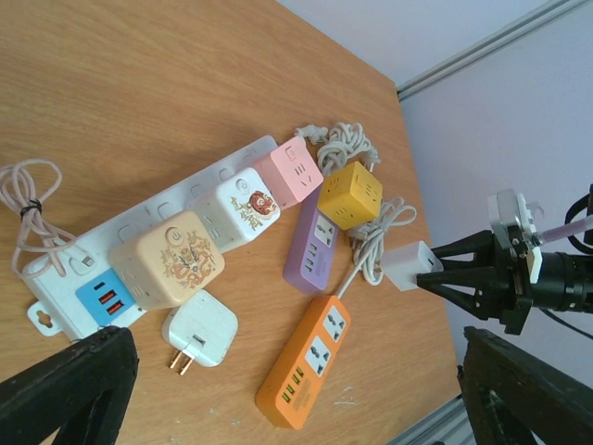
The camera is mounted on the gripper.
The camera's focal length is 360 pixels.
If the purple power strip were picked up and set down at the tan cube adapter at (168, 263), it would have traveled across the image to the left.
Relative to the purple power strip, the tan cube adapter in camera depth is closer.
Side of the USB port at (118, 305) the gripper is on (as seen in the image): right
toward the USB port, the camera-relative depth direction for the purple power strip: closer
